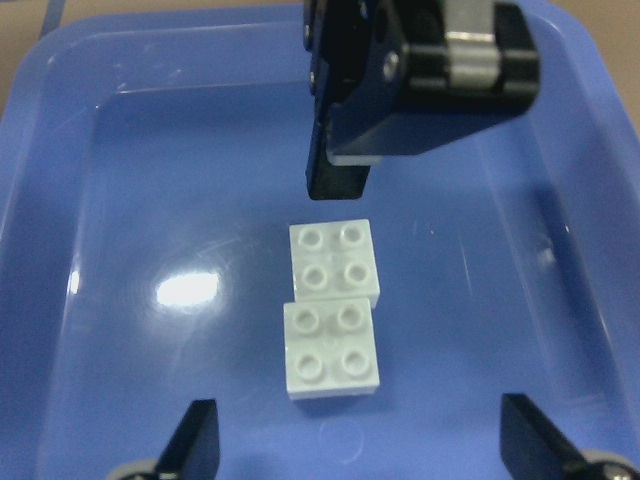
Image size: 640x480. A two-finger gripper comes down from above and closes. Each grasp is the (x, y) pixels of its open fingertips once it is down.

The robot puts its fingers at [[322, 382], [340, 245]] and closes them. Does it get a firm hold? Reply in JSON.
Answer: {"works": false, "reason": "too_narrow"}

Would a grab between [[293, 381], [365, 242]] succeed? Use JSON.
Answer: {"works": false, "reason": "too_narrow"}

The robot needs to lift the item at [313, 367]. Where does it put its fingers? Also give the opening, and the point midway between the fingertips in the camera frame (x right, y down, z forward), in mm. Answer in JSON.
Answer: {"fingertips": [[260, 312], [402, 307]], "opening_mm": 56, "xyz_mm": [4, 28, 185]}

